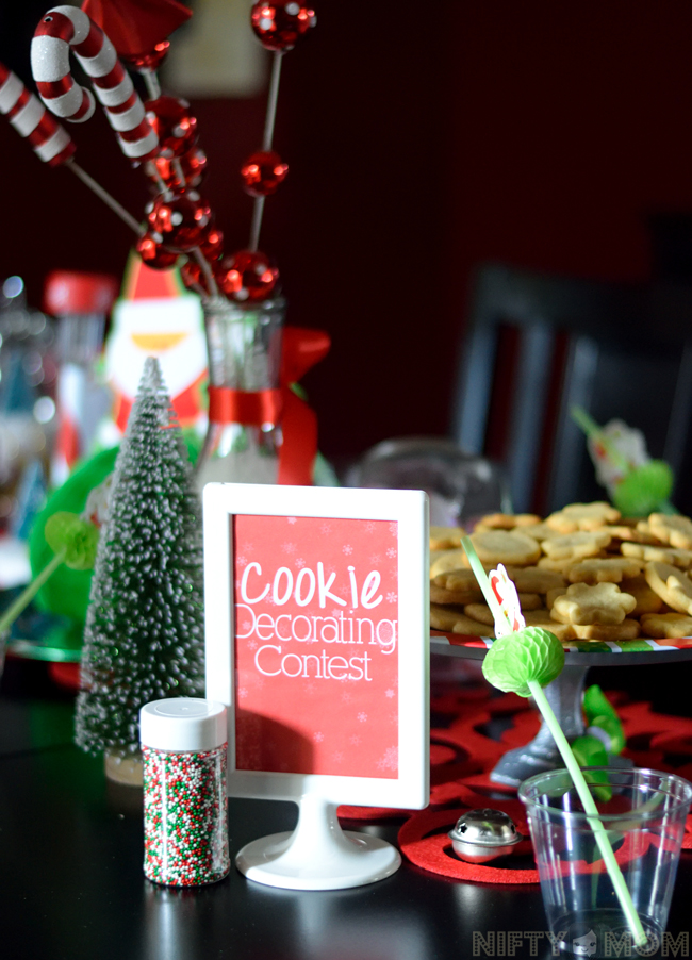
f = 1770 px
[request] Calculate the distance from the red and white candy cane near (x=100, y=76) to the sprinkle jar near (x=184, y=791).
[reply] about 41 centimetres
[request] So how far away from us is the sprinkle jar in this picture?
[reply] about 91 centimetres
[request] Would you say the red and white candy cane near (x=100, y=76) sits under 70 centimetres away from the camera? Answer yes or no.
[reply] no
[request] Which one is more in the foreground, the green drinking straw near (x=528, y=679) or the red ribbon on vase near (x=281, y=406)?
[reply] the green drinking straw
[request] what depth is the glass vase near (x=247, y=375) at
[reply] about 113 centimetres
